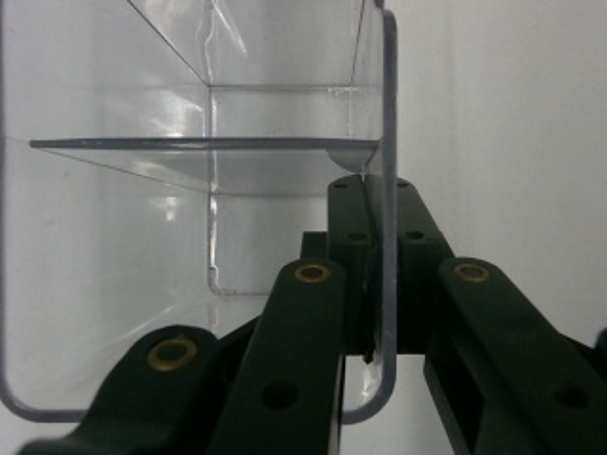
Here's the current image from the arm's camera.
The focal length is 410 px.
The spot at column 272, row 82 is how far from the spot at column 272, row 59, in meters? 0.009
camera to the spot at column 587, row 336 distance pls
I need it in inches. 6.2
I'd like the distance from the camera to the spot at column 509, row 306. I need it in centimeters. 6.5
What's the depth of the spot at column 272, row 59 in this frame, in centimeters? 16.3
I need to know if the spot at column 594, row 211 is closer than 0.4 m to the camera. Yes
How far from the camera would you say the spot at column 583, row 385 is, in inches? 2.0
